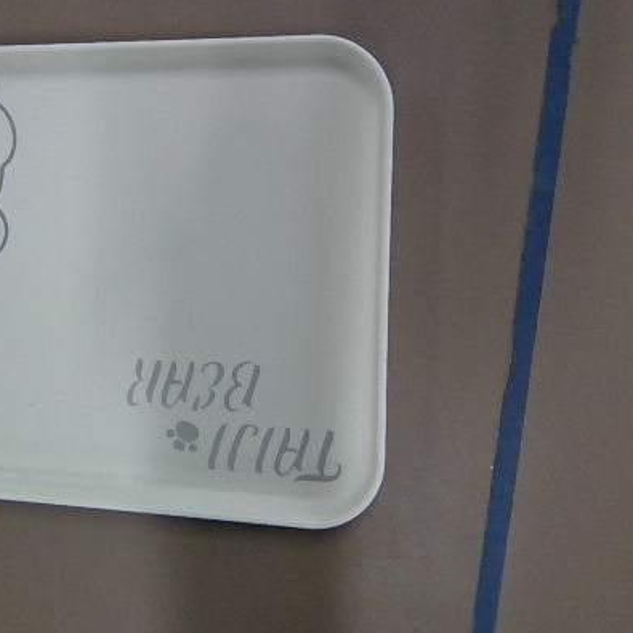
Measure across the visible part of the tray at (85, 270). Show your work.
Actual size ≈ 22.4 cm
Opposite edges: (85, 45), (85, 505)
Apparent size = 505 − 45 = 460 px
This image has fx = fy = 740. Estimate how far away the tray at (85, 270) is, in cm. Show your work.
Depth = focal length × actual size / apparent size = 740 × 22.4 / 460 = 36.0 cm
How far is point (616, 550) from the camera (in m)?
0.328
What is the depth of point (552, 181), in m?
0.322
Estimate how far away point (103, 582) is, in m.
0.376
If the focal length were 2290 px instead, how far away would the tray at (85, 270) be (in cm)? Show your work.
Depth = focal length × actual size / apparent size = 2290 × 22.4 / 460 = 111.5 cm
